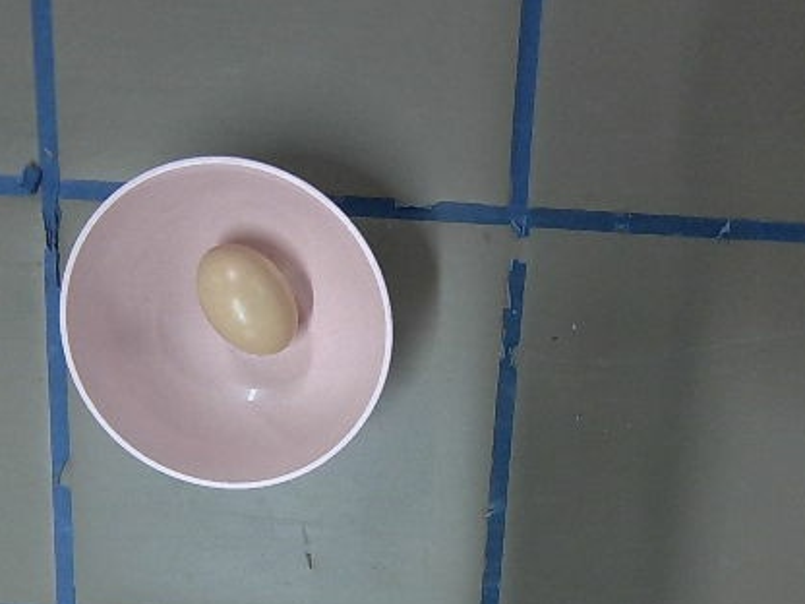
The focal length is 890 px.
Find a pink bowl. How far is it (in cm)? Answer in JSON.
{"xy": [213, 415], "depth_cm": 44.6}
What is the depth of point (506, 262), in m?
0.450
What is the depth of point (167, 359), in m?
0.446
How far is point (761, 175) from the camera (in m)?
0.437
